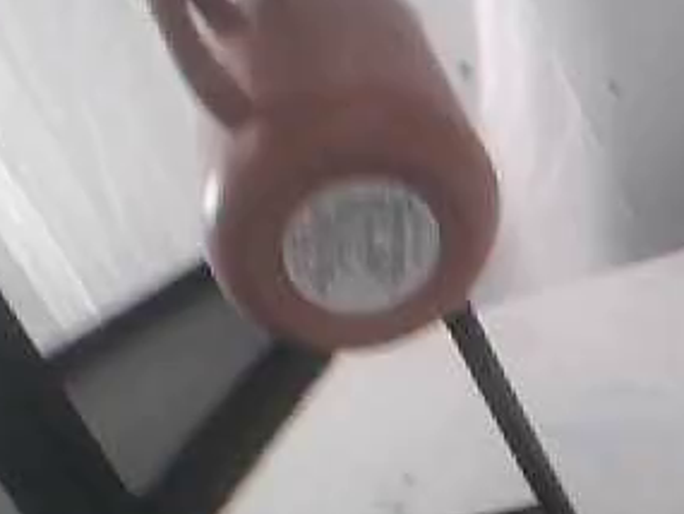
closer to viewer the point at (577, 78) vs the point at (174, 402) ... The point at (174, 402)
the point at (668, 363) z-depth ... 0.63 meters
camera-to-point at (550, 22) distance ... 0.83 meters
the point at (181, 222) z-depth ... 1.08 meters
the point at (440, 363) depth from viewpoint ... 0.76 meters
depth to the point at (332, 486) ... 0.66 meters
